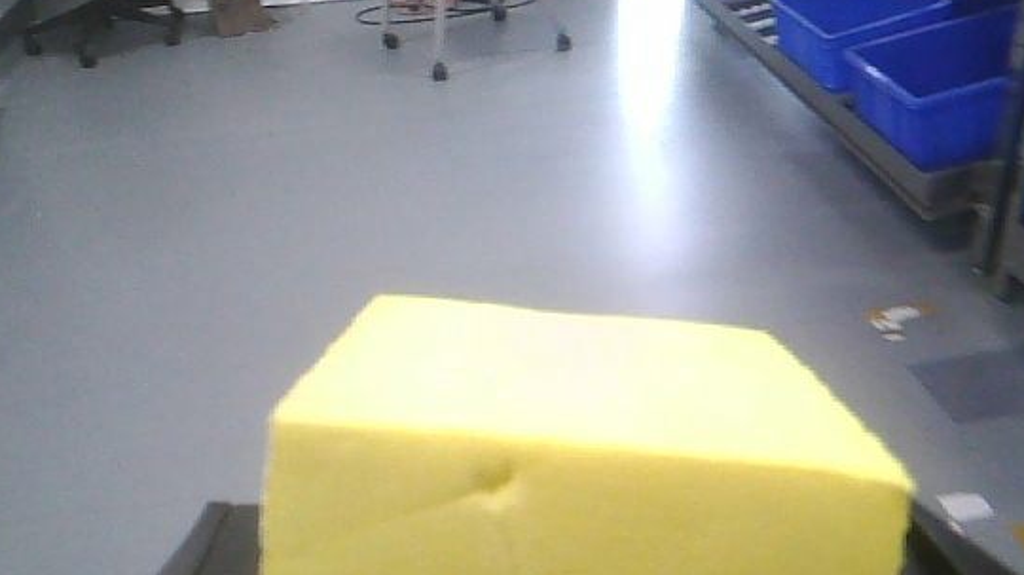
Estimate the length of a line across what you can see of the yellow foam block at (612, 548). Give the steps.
True span ≈ 5.3 cm
Edges: (264, 543), (899, 553)
Apparent span = √((899 - 264)² + (553 - 543)²) = 635 px
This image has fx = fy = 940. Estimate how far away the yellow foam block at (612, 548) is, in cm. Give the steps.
Depth = focal length · true span / apparent span = 940 · 5.3 / 635 = 7.8 cm
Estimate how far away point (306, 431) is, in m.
0.076
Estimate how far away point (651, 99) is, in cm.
298.3
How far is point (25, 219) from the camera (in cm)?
256.3
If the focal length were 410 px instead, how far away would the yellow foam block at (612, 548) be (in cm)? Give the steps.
Depth = focal length · true span / apparent span = 410 · 5.3 / 635 = 3.4 cm
